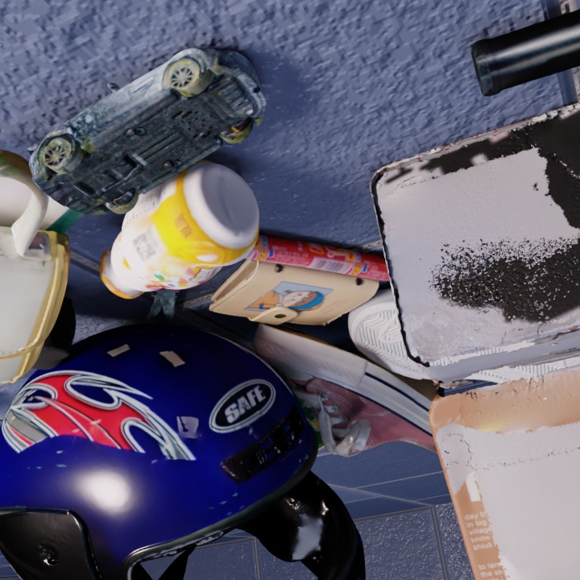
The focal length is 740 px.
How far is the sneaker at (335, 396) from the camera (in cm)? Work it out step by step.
Edge pixels: (255, 352), (428, 418)
Physical size across the view ≈ 16.9 cm
Apparent size = √((428 - 255)² + (418 - 352)²) = 185 px
Depth = focal length · physical size / apparent size = 740 · 16.9 / 185 = 67.6 cm
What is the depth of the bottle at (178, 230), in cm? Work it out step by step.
Edge pixels: (101, 278), (253, 192)
Physical size across the view ≈ 10.2 cm
Apparent size = √((253 - 101)² + (278 - 192)²) = 175 px
Depth = focal length · physical size / apparent size = 740 · 10.2 / 175 = 43.1 cm
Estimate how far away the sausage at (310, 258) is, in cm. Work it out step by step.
Edge pixels: (253, 246), (387, 268)
Physical size across the view ≈ 9.8 cm
Apparent size = √((387 - 253)² + (268 - 246)²) = 136 px
Depth = focal length · physical size / apparent size = 740 · 9.8 / 136 = 53.3 cm
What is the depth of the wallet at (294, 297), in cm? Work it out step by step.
Edge pixels: (210, 309), (378, 282)
Physical size across the view ≈ 13.6 cm
Apparent size = √((378 - 210)² + (309 - 282)²) = 170 px
Depth = focal length · physical size / apparent size = 740 · 13.6 / 170 = 59.2 cm
